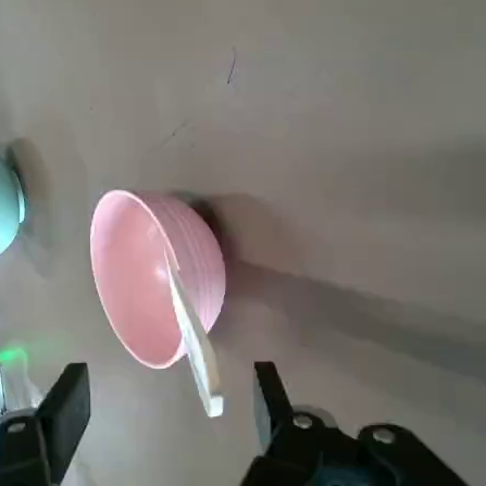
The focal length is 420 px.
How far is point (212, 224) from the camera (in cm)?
29.1
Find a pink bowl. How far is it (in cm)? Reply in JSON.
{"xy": [135, 225], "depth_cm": 31.8}
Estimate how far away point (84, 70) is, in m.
0.400
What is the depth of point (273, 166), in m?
0.239
